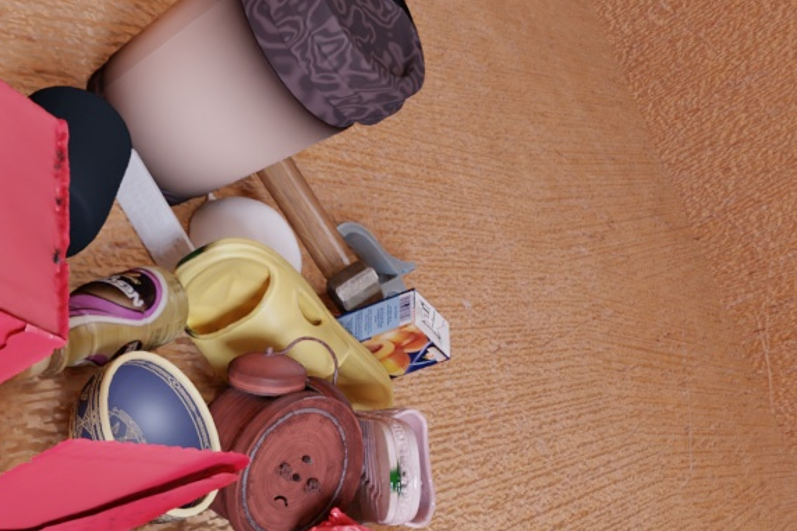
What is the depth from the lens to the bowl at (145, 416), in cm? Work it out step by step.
Edge pixels: (90, 378), (214, 497)
Actual span across the line of sight ≈ 11.2 cm
Span in the image = √((214 - 90)² + (497 - 378)²) = 172 px
Focal length ≈ 1280 px
Depth = focal length × actual span / span in the image = 1280 × 11.2 / 172 = 83.3 cm
